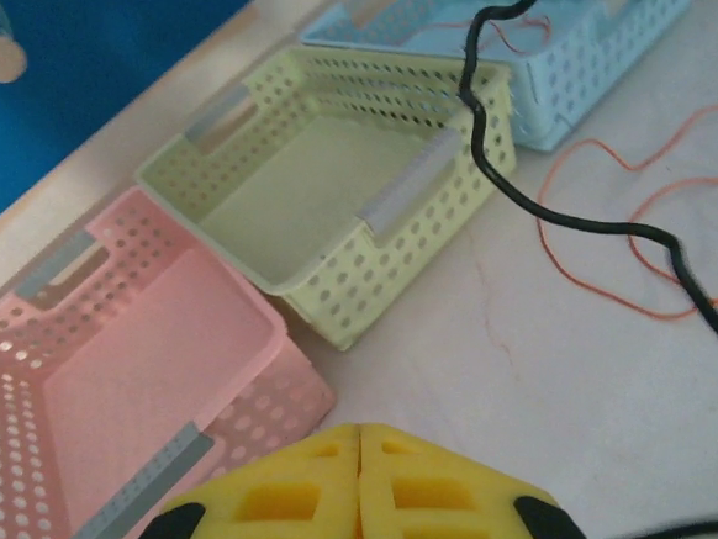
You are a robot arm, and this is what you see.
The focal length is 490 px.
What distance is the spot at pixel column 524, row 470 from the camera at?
About 23.3cm from the camera.
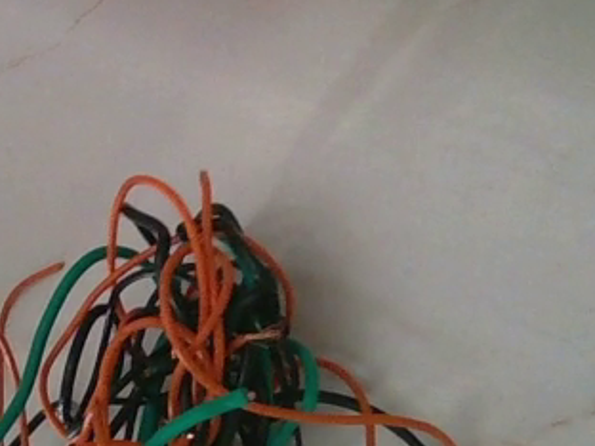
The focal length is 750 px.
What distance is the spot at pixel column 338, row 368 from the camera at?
About 16.5cm from the camera.
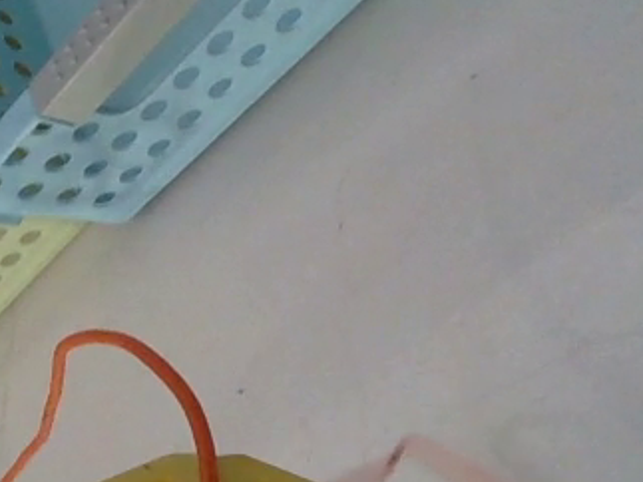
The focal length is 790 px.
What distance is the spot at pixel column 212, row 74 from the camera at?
About 22.2cm from the camera.
